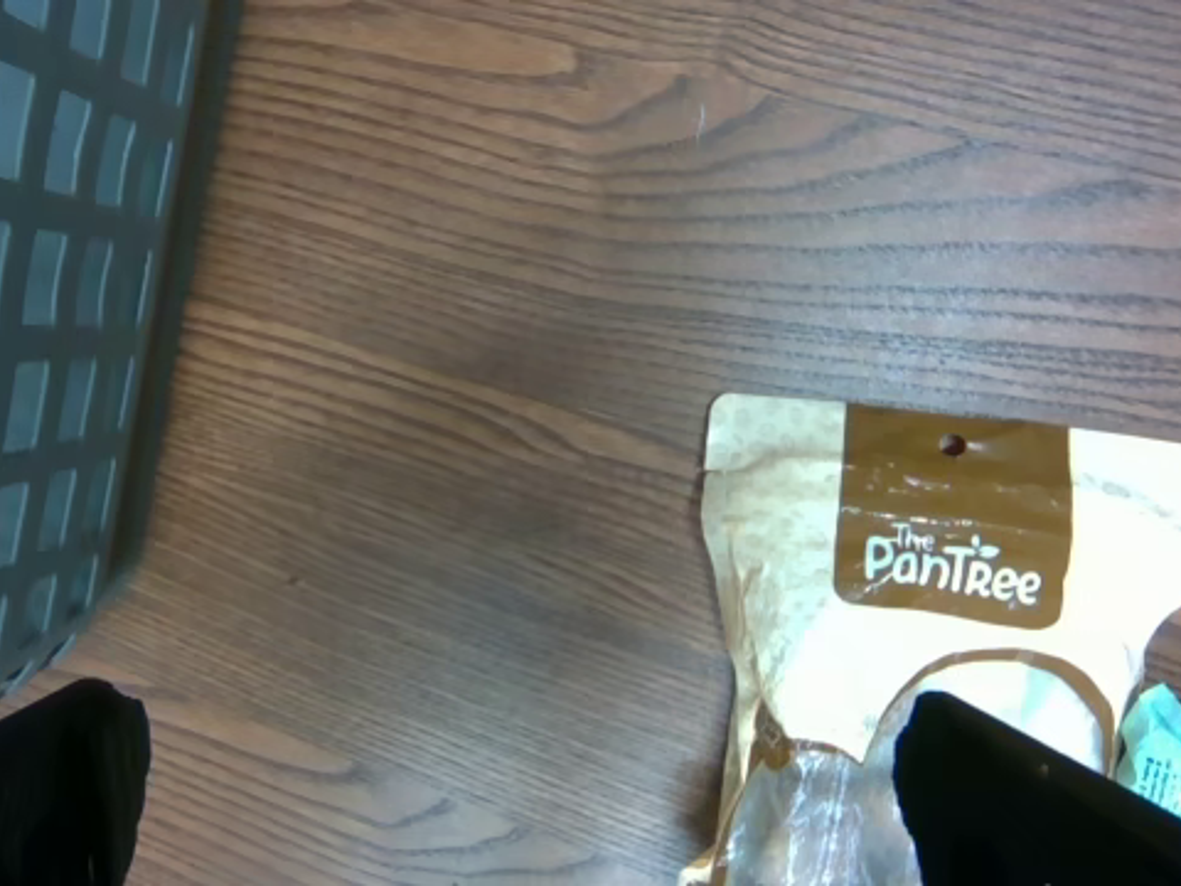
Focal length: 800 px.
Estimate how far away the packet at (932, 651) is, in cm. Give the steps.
Actual size ~ 13.0 cm
Opposite edges: (728, 640), (1141, 664)
Apparent size = sqrt((1141 - 728)**2 + (664 - 640)**2) = 414 px
Distance from the camera = focal length * actual size / apparent size = 800 * 13.0 / 414 = 25.1 cm
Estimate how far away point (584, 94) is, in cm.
27.8
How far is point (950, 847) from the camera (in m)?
0.085
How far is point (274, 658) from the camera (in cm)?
32.6
